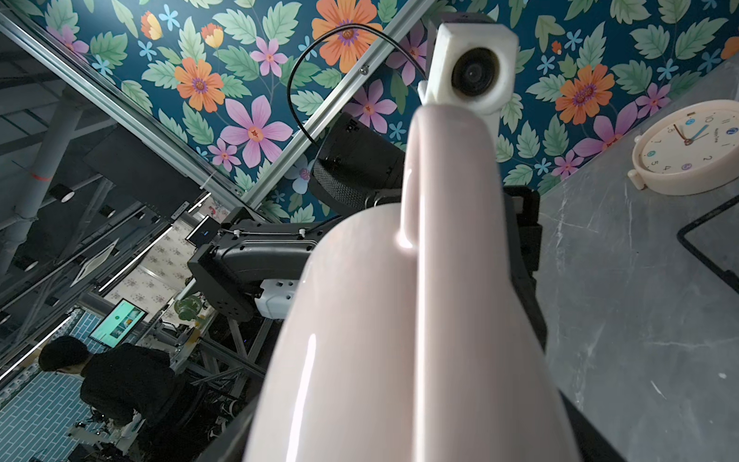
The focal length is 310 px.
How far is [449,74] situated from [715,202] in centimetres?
41.7

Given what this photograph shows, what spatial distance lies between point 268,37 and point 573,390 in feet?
2.224

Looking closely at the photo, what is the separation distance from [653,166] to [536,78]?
0.249 metres

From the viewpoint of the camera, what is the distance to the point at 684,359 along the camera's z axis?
27.2cm

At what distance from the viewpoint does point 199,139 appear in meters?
0.681

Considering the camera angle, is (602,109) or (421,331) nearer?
(421,331)

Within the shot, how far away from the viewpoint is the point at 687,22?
45.7cm

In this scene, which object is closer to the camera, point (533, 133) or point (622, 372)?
point (622, 372)

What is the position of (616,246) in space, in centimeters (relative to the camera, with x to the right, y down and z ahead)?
(34.0, 2.0, 39.2)

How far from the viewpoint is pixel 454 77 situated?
5.59 inches

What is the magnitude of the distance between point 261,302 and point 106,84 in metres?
0.533

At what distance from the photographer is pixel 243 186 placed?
0.723 m

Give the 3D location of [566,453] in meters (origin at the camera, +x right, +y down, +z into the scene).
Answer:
(0.040, 0.042, 0.059)

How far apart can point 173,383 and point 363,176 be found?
8.786 ft

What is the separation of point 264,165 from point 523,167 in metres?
0.545

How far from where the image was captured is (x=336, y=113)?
0.598 m

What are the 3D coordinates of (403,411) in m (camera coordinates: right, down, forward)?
(0.007, 0.032, 0.060)

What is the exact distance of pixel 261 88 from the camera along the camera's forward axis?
2.008 feet

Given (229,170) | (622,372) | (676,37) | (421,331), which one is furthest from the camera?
(229,170)

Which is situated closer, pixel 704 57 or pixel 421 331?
pixel 421 331

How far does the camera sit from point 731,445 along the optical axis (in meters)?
0.220

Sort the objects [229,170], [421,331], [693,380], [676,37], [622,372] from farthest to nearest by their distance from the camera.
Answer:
1. [229,170]
2. [676,37]
3. [622,372]
4. [693,380]
5. [421,331]

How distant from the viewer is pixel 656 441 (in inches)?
10.14
